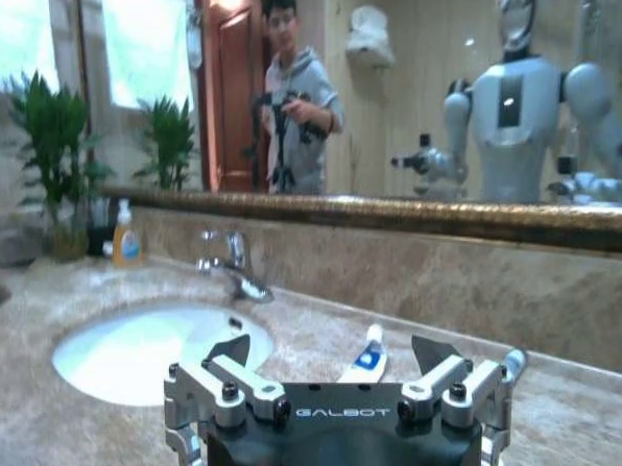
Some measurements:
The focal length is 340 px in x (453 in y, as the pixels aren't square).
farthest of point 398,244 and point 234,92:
Point 234,92
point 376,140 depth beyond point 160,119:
4.7 feet
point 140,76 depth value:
4.8 feet
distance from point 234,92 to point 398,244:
6.6 feet
